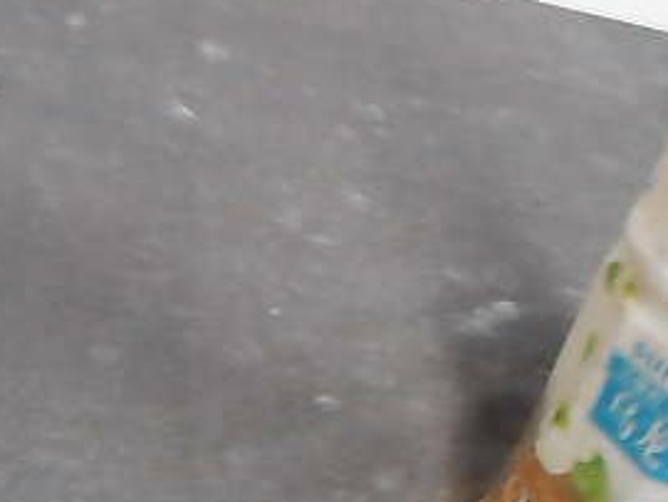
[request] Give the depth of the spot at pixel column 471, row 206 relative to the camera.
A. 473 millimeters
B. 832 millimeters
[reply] A.
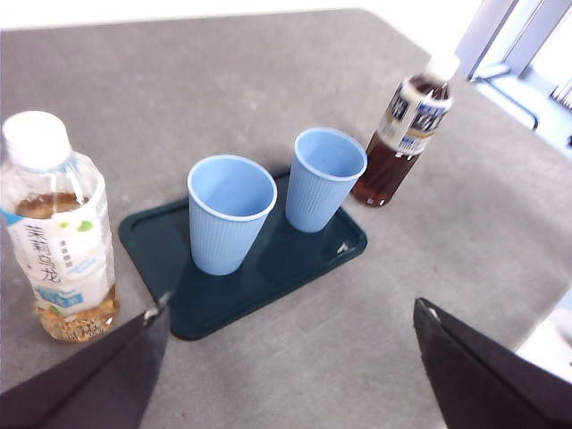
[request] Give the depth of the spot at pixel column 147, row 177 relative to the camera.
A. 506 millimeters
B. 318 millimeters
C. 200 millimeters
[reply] A.
